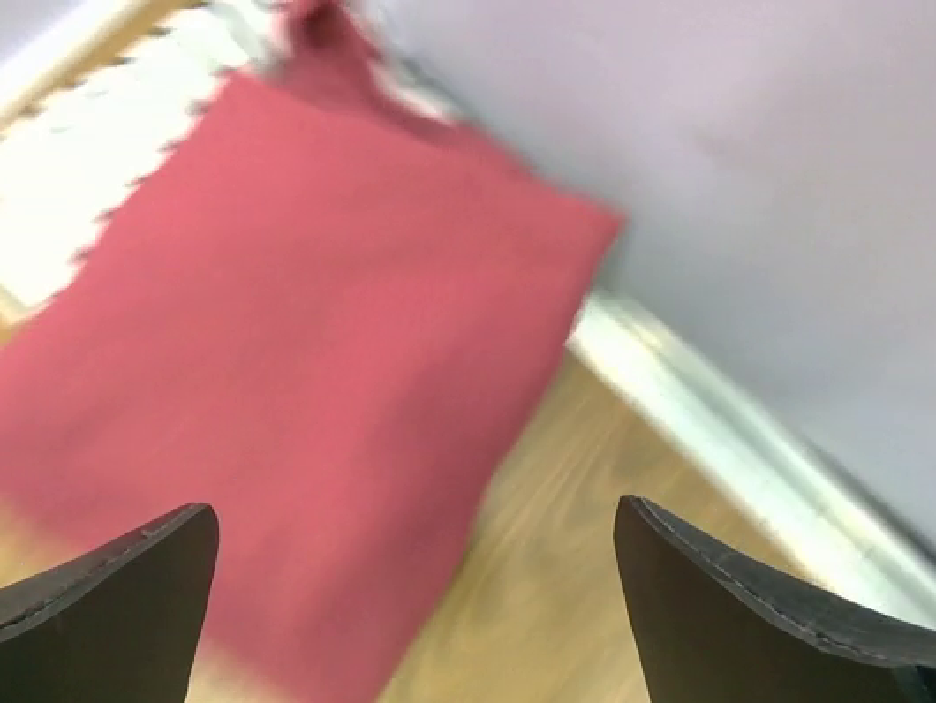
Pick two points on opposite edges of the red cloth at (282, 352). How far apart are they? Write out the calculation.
True size ≈ 18.2 cm
Edges: (112, 225), (479, 500)
Apparent size = √((479 − 112)² + (500 − 225)²) = 459 px
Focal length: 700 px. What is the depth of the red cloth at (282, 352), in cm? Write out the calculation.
Distance from the camera = focal length × true size / apparent size = 700 × 18.2 / 459 = 27.8 cm
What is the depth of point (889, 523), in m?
0.263
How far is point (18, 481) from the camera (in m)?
0.273
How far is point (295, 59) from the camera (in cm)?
28.7
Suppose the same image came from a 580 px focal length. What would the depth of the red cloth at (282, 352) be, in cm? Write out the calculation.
Distance from the camera = focal length × true size / apparent size = 580 × 18.2 / 459 = 23.0 cm
